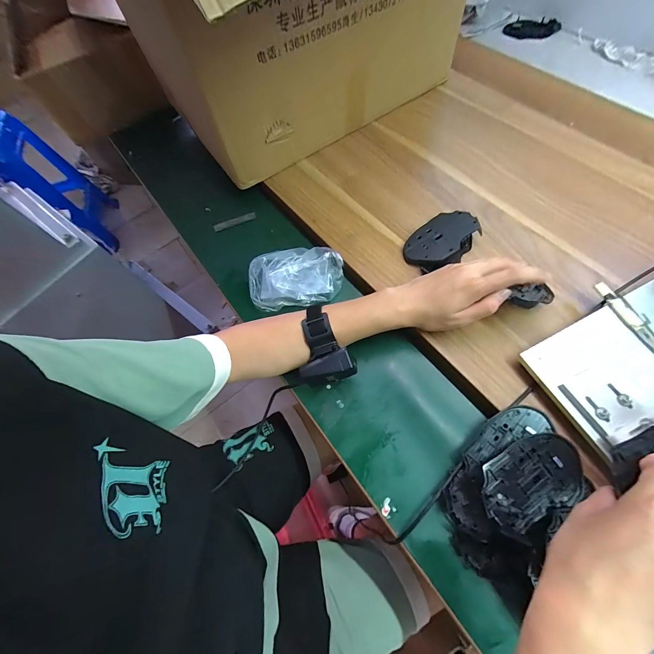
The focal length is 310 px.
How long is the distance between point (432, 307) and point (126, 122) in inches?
32.23

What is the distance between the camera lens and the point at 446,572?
32.9cm

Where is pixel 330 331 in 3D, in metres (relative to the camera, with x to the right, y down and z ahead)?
(0.004, 0.006, 0.386)

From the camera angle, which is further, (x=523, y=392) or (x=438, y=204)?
(x=438, y=204)

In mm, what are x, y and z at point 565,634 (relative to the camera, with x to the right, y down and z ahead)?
(155, 200, 200)

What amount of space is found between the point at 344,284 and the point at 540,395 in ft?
0.963

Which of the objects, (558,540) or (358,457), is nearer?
(558,540)

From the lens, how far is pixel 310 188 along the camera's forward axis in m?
0.529

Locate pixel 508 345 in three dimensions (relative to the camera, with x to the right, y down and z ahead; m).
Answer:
(0.235, 0.024, 0.397)

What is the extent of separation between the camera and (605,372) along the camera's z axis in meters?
0.341

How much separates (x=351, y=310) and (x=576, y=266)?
0.335 meters

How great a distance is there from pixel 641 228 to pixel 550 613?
0.527m

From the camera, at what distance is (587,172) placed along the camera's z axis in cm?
51.4

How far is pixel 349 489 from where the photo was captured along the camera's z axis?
111.4cm

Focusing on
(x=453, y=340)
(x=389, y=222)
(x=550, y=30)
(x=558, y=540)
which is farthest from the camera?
(x=550, y=30)

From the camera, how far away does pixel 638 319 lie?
36.3 cm

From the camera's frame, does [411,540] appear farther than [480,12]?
No

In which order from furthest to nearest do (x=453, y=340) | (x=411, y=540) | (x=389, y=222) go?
(x=389, y=222) → (x=453, y=340) → (x=411, y=540)

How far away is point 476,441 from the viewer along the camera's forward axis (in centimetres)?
35.4

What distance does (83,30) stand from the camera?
0.549 meters

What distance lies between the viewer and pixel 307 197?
52.4 cm

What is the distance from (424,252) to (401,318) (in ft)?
0.406

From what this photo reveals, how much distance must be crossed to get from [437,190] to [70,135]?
78.4cm
